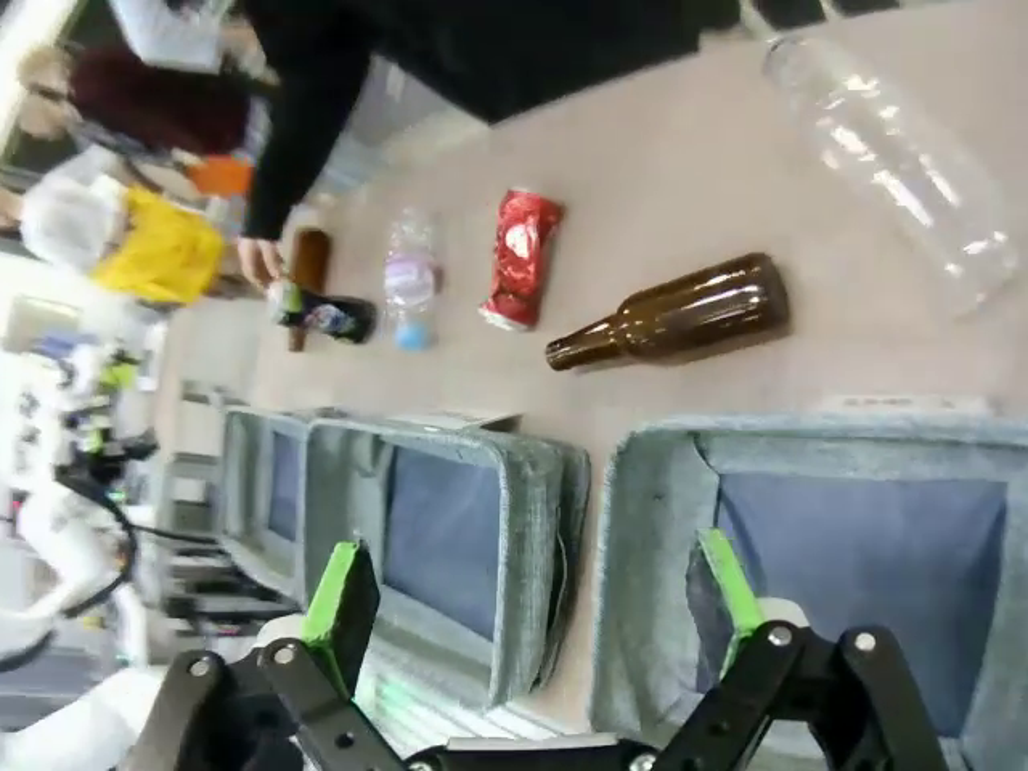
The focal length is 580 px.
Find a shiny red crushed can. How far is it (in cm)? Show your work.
Location: (522, 259)
Endpoints: (504, 326), (535, 193)
Size in the image = √((535 - 504)² + (326 - 193)²) = 137 px
Physical size ≈ 12.5 cm
Depth = focal length · physical size / size in the image = 580 · 12.5 / 137 = 52.9 cm
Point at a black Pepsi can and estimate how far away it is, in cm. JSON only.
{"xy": [330, 314], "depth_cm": 69.5}
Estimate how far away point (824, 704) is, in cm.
8.6
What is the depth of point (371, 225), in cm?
77.8
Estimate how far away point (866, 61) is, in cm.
33.5
